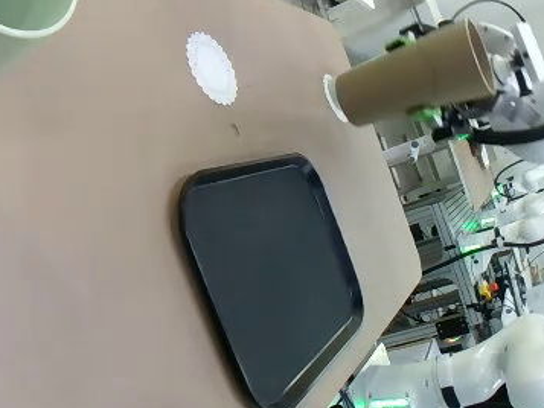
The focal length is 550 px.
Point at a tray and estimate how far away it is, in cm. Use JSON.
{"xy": [272, 280], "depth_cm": 62.5}
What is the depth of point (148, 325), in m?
0.43
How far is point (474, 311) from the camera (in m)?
2.51
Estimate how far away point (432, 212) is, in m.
2.48
